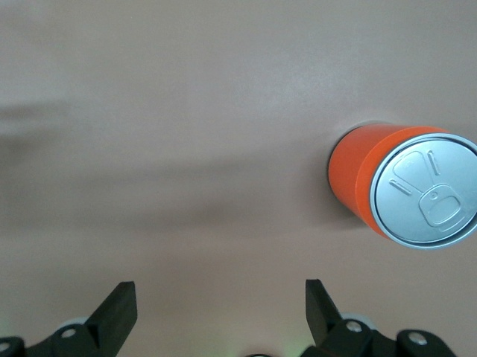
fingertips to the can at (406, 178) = 33.3 centimeters.
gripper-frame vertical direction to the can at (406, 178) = Up.
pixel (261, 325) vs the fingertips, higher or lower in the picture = Lower.
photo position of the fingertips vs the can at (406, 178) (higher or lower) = Lower.
